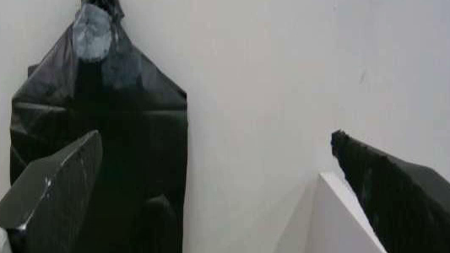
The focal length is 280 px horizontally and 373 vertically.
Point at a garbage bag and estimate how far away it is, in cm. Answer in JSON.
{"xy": [94, 83], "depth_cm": 40.1}
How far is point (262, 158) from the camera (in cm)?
45.6
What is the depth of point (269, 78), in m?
0.432
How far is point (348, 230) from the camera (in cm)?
37.8
